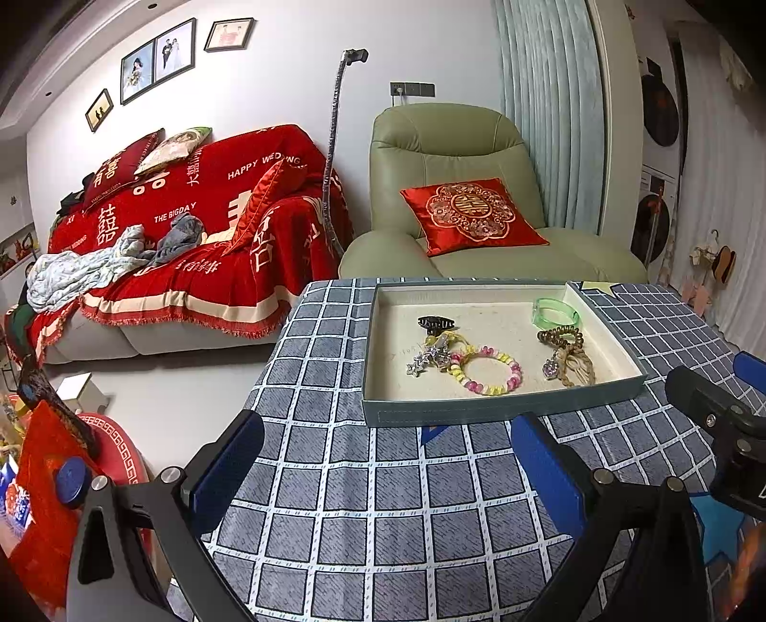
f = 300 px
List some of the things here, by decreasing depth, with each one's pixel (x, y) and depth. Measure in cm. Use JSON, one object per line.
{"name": "gray cloth", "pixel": [185, 234], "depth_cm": 110.8}
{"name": "green leather armchair", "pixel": [412, 145], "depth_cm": 107.3}
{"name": "red embroidered pillow", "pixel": [452, 217], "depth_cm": 88.8}
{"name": "red embroidered pillow", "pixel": [283, 178], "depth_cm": 86.8}
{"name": "red sofa blanket", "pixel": [265, 184], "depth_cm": 86.2}
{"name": "shallow rectangular tray", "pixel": [495, 314], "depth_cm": 37.5}
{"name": "green bracelet", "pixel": [570, 316], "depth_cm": 35.6}
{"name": "black hair clip", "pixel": [434, 326], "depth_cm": 33.3}
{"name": "pink yellow beaded bracelet", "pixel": [457, 360], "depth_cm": 28.7}
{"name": "brown beaded bracelet", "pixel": [571, 356], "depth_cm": 28.5}

